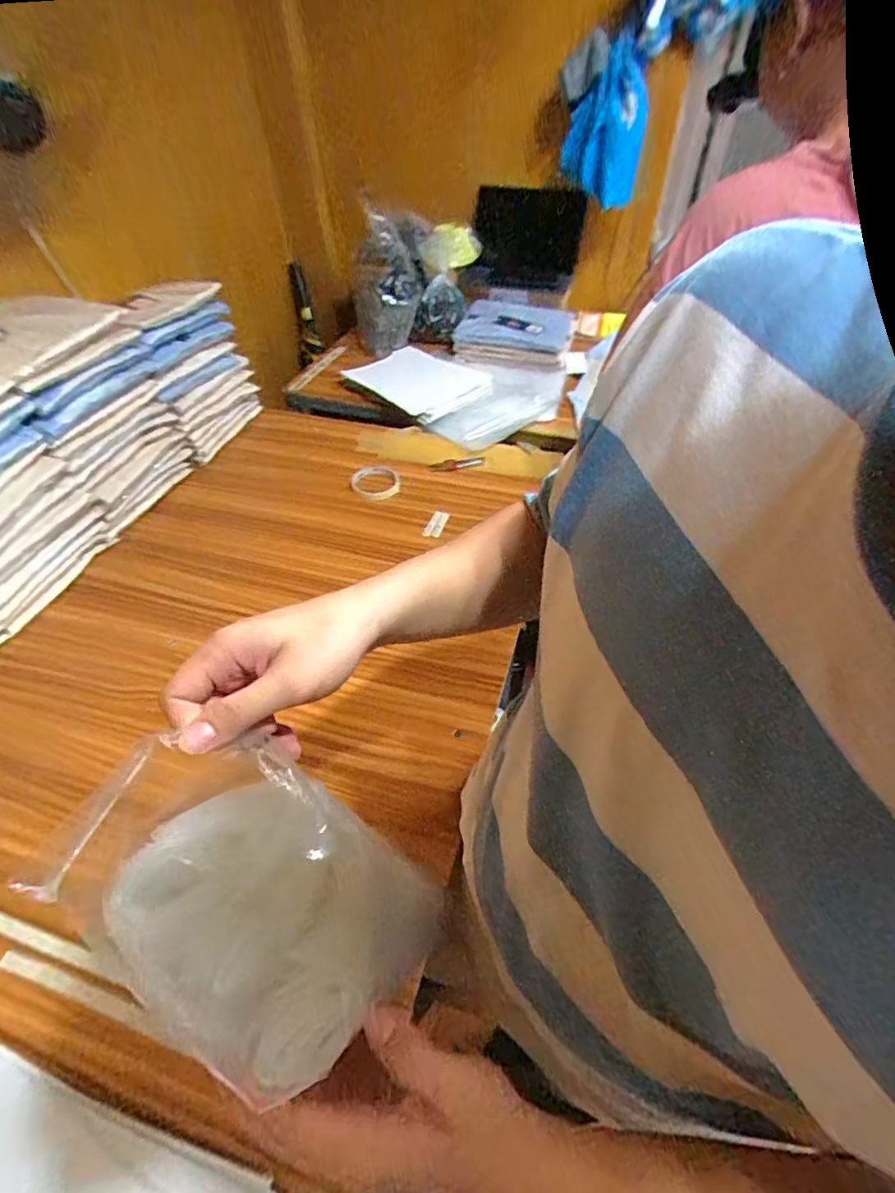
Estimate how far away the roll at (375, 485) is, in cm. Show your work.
Endpoints: (350, 483), (401, 483)
Real size ≈ 9.1 cm
Size in the image = 401 - 350 = 51 px
Focal length ≈ 530 px
Distance from the camera = focal length × real size / size in the image = 530 × 9.1 / 51 = 94.6 cm
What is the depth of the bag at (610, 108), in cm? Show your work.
Endpoints: (626, 28), (592, 198)
Real size ≈ 36.2 cm
Size in the image = √((626 - 592)² + (198 - 28)²) = 173 px
Distance from the camera = focal length × real size / size in the image = 530 × 36.2 / 173 = 110.9 cm
